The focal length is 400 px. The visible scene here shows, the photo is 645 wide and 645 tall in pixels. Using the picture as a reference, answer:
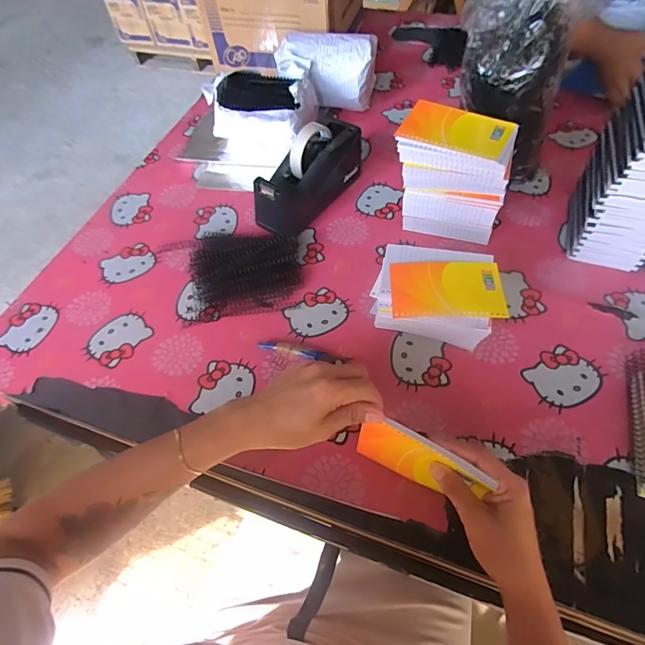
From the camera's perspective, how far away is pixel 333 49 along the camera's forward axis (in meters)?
0.755

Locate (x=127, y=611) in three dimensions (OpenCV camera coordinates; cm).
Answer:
(-56.5, 83.5, 115.5)

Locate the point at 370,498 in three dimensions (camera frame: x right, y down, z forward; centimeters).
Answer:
(5.1, 18.7, 42.3)

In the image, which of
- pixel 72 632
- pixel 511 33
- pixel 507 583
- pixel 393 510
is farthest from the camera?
pixel 72 632

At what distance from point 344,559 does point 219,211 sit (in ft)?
1.903

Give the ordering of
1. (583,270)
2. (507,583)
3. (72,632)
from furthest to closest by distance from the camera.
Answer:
(72,632)
(583,270)
(507,583)

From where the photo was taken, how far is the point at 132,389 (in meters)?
0.511

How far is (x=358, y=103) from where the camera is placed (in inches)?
31.70

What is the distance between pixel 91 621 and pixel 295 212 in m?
1.333

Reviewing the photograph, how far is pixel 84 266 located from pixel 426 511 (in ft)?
2.015

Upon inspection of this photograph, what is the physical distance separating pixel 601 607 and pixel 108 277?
0.729 m

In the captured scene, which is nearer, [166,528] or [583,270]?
[583,270]

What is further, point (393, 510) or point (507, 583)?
point (393, 510)

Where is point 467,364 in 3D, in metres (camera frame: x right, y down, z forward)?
(0.184, 0.054, 0.506)

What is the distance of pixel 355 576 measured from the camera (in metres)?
0.540

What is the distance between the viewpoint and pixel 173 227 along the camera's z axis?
2.224ft

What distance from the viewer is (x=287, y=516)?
45.6 centimetres

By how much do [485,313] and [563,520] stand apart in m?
0.226

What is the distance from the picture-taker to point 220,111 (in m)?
0.731

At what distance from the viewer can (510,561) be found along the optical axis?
33.1cm

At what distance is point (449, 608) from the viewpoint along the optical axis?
53.4 centimetres

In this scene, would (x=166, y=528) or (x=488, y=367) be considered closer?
(x=488, y=367)

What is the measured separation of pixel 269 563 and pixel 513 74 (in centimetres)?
73.1
